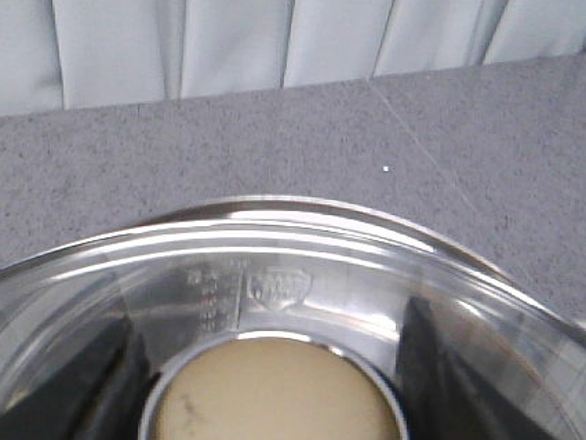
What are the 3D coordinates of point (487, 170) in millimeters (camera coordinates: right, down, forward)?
(160, -41, 561)

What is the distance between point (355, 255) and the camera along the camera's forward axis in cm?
18.6

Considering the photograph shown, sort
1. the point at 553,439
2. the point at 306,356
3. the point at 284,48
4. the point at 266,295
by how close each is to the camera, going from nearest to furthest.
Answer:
the point at 553,439 < the point at 306,356 < the point at 266,295 < the point at 284,48

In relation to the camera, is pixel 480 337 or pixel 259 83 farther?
pixel 259 83

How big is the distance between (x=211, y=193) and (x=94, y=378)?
40.1cm

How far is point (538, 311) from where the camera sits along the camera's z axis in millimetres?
171

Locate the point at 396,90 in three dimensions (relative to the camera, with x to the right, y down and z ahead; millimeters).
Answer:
(96, -121, 633)

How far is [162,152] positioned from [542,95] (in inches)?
14.85

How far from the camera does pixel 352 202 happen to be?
1.670 feet

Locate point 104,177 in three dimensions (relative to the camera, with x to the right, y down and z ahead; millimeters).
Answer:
(-137, -31, 488)

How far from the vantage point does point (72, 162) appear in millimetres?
494

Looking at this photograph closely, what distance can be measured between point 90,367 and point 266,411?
1.02 inches

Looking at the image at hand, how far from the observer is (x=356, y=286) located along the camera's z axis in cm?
18.6

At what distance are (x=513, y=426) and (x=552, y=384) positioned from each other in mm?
92

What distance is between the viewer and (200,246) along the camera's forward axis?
0.180 m

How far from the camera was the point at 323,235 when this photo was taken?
188mm

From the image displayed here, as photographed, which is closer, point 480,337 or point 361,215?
point 480,337

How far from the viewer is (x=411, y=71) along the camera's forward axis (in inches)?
26.11

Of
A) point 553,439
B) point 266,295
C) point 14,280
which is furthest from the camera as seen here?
point 266,295

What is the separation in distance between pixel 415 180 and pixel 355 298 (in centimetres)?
36.4

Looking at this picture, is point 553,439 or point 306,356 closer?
point 553,439

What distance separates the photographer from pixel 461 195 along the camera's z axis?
0.531 meters
